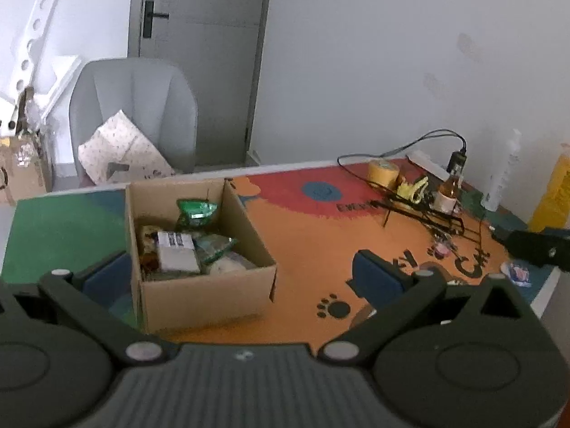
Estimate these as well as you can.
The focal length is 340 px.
> What's the range from the camera to the green snack packet at (197,212)?
~50.0 centimeters.
> Before I do anything, I need to know how wide the green snack packet at (197,212) is.
~5.0 centimeters.
> What's the camera depth reading for the cardboard box at (202,300)?
~35.6 centimeters.
